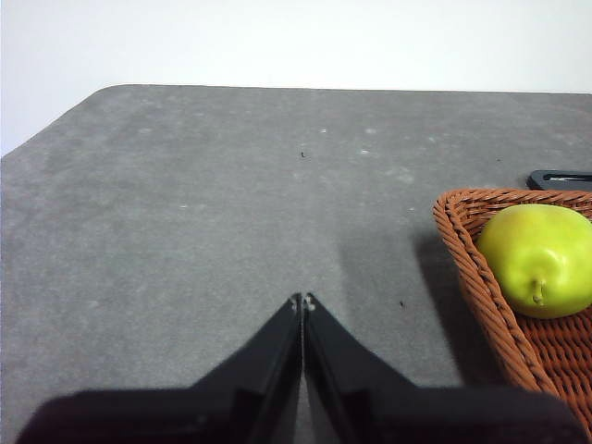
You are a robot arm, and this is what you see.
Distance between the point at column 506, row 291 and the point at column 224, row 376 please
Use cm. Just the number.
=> 20.9
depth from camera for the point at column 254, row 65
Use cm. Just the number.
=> 70.3
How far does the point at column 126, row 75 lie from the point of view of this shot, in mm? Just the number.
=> 710
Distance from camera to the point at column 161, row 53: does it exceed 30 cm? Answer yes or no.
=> yes
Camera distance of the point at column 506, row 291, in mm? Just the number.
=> 244
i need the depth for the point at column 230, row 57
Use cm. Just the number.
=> 69.6
